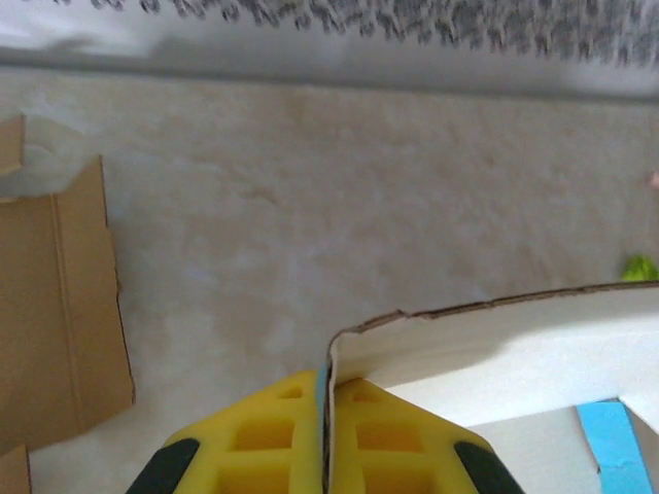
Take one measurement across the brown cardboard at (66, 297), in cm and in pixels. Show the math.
Physical size ≈ 14.5 cm
Opposite edges: (66, 190), (66, 437)
Apparent size = 437 − 190 = 247 px
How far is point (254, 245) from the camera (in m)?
0.282
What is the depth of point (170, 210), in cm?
27.7
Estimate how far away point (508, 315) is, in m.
0.082
